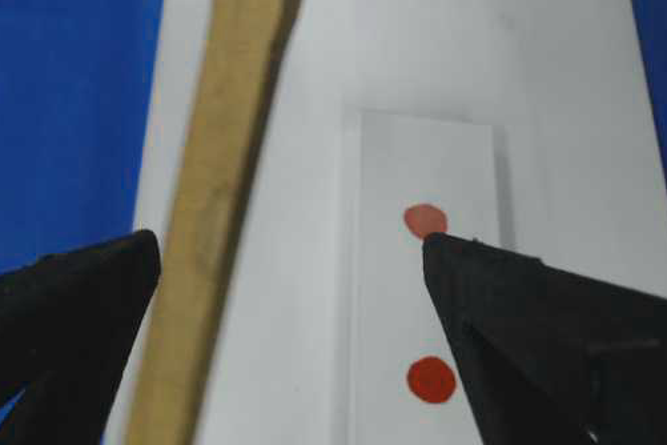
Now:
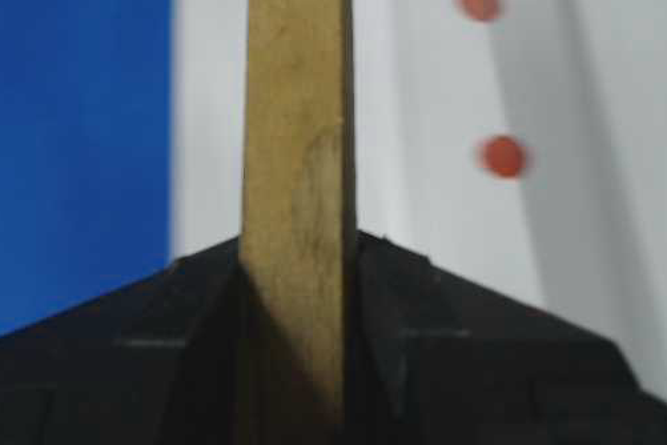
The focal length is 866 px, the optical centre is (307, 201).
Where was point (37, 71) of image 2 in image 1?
out of view
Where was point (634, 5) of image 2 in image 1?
[574, 227]
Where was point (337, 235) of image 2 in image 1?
moved
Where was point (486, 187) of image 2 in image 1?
[417, 412]
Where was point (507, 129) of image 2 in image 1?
[441, 353]
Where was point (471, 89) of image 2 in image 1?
[412, 309]
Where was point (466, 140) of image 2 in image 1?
[402, 361]
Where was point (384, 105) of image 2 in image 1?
[328, 307]
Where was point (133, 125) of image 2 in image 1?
hidden
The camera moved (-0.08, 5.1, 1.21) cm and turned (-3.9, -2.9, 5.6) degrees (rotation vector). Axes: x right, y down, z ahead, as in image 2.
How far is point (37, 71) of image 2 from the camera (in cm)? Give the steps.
Match in image 1: out of view, so can't triangulate
Depth by eye ≈ 32.2 cm
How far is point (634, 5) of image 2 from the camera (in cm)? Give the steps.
Match in image 1: (574, 227)
Lens distortion: small
Without the rotation = (574, 227) rotated by (3.9, 2.9, -5.6) degrees = (622, 139)
Parallax in y = 139 − 5 = 134 px
Pixels from centre = 139 − 201 = -62 px
Depth = (focal length × move down − pixels from centre × move ahead) ÷ parallax = (866 × 5.1 − (-62) × 1.21) ÷ 134 = (4416.6 − (-75.02)) ÷ 134 = 4491.62 ÷ 134 = 33.5 cm
